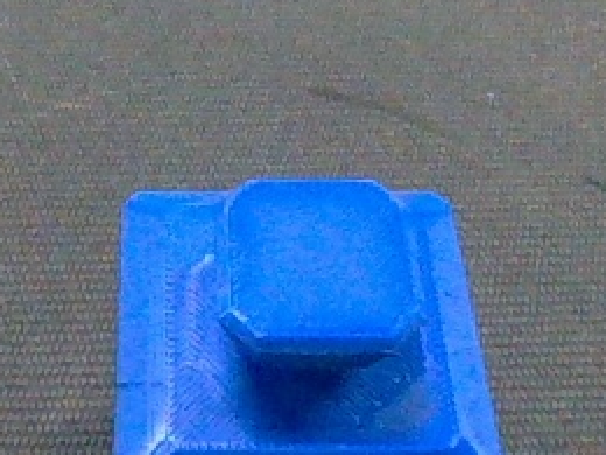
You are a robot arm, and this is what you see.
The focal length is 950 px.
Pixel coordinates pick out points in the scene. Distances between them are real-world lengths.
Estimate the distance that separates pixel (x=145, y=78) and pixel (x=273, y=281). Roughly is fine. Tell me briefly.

My estimate is 153 millimeters.

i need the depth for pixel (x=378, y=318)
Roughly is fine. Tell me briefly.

Somewhere near 96 millimeters.

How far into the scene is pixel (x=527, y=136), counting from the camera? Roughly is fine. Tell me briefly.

Around 242 millimeters.

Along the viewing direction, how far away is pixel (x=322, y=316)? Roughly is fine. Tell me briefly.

Around 96 millimeters.

